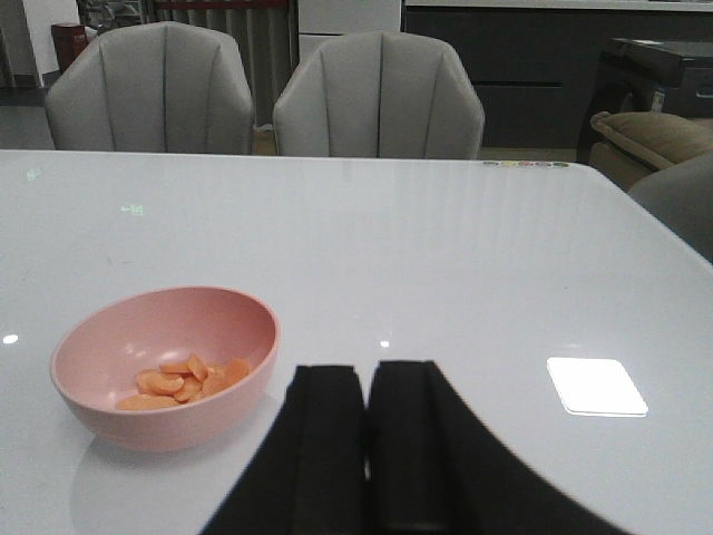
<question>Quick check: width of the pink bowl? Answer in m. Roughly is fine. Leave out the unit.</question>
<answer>0.13</answer>
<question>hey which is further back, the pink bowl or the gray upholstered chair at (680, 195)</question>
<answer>gray upholstered chair</answer>
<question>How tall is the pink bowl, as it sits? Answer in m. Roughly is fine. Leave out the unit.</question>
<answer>0.06</answer>
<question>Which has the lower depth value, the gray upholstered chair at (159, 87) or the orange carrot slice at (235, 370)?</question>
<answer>orange carrot slice</answer>
